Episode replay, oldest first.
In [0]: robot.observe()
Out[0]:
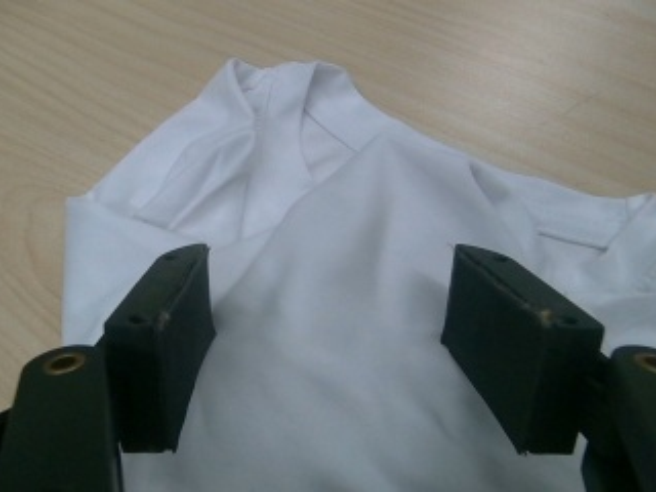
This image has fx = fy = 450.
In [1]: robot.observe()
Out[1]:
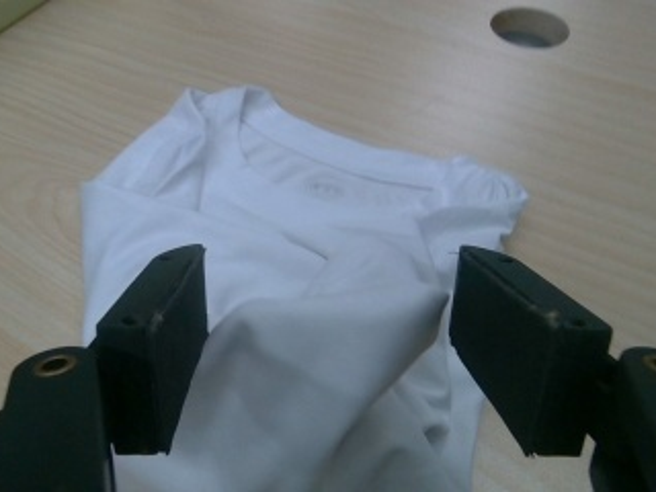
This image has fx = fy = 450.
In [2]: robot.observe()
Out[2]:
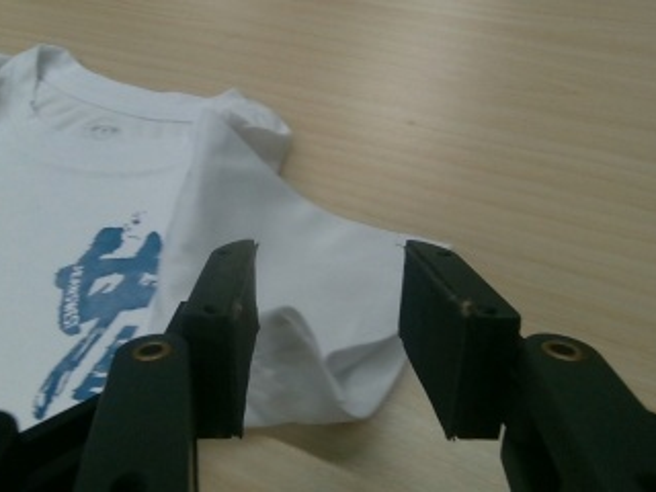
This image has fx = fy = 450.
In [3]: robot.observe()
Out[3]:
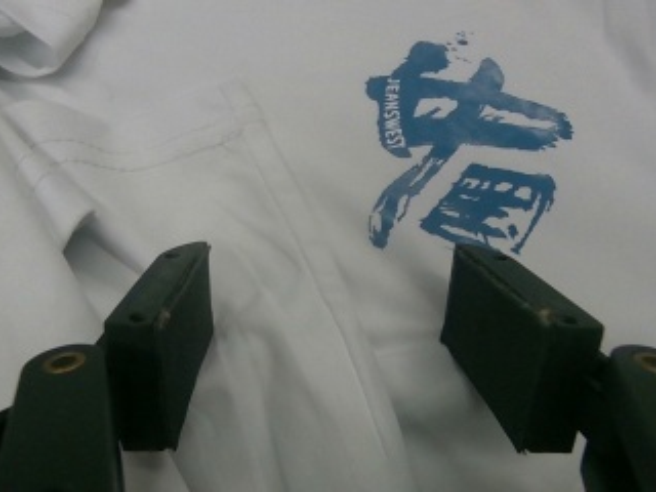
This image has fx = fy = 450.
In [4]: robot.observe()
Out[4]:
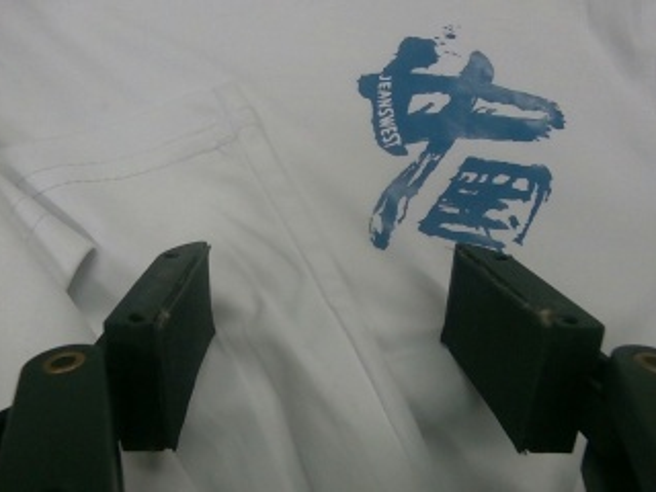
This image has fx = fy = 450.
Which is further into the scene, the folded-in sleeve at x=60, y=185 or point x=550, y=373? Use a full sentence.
Ranking the folded-in sleeve at x=60, y=185 and point x=550, y=373 by depth, the farther comes out as the folded-in sleeve at x=60, y=185.
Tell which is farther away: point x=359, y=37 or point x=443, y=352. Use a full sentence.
Between point x=443, y=352 and point x=359, y=37, the one that lies farther from the camera is point x=359, y=37.
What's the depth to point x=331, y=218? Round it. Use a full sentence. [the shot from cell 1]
Measured from the camera, point x=331, y=218 is 22cm away.
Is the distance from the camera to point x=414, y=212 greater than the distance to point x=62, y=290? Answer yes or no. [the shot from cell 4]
Yes.
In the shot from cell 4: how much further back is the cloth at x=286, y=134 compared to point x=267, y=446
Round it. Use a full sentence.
The range offset of the cloth at x=286, y=134 beyond point x=267, y=446 is 4cm.
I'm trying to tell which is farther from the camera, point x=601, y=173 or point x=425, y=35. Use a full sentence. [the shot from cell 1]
Between point x=601, y=173 and point x=425, y=35, the greater distance from the camera belongs to point x=425, y=35.
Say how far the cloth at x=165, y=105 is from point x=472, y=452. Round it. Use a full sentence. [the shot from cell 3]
The cloth at x=165, y=105 and point x=472, y=452 are 12cm apart.
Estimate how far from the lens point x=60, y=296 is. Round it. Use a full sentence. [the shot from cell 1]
The camera sees point x=60, y=296 at a depth of 19cm.
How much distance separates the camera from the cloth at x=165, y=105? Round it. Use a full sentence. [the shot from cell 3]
From the lens, the cloth at x=165, y=105 is about 13cm away.
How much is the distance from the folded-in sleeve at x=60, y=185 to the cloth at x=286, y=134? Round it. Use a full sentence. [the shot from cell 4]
The folded-in sleeve at x=60, y=185 and the cloth at x=286, y=134 sit about 7cm from each other.
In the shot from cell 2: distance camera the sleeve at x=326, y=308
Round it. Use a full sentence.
Seen from the camera, the sleeve at x=326, y=308 lies at a depth of 18cm.
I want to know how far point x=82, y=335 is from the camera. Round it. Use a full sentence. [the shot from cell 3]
Relative to the camera, point x=82, y=335 sits at a depth of 8cm.
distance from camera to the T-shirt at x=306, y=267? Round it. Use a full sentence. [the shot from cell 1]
The camera sees the T-shirt at x=306, y=267 at a depth of 21cm.
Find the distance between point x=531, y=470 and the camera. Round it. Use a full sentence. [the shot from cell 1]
Relative to the camera, point x=531, y=470 sits at a depth of 17cm.
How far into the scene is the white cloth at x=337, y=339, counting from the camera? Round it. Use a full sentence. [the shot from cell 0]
The white cloth at x=337, y=339 is at a depth of 11cm.
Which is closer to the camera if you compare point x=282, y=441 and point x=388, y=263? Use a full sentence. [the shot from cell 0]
Between point x=282, y=441 and point x=388, y=263, the one that comes first in depth is point x=282, y=441.
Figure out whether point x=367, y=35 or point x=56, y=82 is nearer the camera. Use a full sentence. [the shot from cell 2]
Comparing point x=56, y=82 with point x=367, y=35, the nearer to the camera is point x=56, y=82.
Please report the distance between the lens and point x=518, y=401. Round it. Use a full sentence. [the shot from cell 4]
Seen from the camera, point x=518, y=401 lies at a depth of 7cm.
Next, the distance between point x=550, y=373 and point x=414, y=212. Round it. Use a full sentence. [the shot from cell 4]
Measured point to point, point x=550, y=373 and point x=414, y=212 are 7cm apart.
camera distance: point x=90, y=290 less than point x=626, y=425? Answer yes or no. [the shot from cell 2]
No.
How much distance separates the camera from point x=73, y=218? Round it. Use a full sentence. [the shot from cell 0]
Point x=73, y=218 appears at a camera distance of 14cm.
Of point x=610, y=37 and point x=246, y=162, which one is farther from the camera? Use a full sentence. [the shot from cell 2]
Of point x=246, y=162 and point x=610, y=37, the more remote from the camera is point x=610, y=37.
